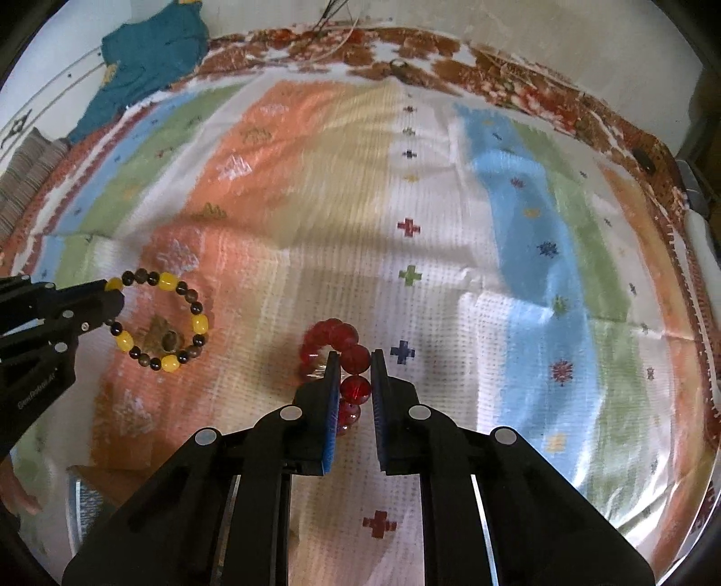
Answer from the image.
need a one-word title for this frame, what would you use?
Bracelets

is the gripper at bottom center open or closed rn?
It's nearly closed, with only a narrow gap between the jaw tips.

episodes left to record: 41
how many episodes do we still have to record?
There are 41 episodes left to record.

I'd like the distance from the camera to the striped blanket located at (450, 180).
25.9 centimetres

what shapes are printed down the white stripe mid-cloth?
small colored plus signs

